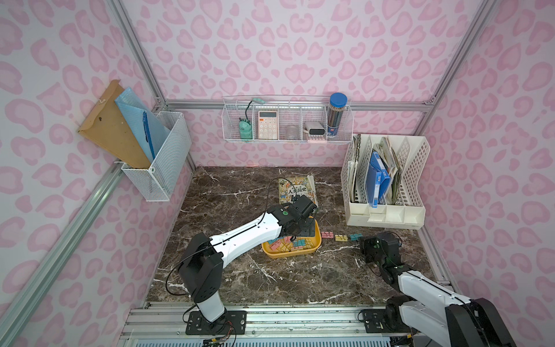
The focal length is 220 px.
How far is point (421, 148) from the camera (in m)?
0.989
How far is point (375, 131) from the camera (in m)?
1.103
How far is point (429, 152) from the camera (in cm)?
92.9
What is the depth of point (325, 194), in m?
1.111
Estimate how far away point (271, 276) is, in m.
0.852
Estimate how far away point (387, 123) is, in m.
1.072
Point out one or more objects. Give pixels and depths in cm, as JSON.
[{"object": "white plastic file organizer", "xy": [381, 175], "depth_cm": 87.2}, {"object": "blue file folder", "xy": [377, 180], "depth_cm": 88.3}, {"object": "papers in file organizer", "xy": [384, 149], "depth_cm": 96.8}]
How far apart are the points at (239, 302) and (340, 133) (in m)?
0.836
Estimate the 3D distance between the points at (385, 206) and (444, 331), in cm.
53.6
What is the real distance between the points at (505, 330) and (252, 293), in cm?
68.8
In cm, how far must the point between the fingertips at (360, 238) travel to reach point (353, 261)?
9.8
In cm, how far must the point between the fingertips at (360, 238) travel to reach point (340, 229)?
10.0
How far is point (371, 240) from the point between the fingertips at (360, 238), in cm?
10.6
